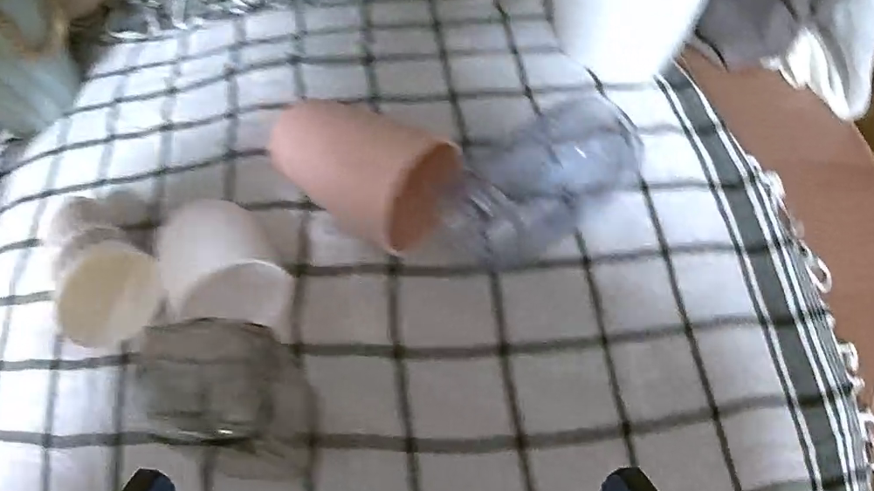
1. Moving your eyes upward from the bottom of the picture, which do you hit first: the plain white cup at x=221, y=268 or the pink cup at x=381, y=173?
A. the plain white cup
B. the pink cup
A.
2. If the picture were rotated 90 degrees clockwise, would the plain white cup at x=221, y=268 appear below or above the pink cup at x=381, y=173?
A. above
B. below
A.
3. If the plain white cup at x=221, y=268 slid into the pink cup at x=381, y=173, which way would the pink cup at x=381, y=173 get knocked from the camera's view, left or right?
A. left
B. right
B.
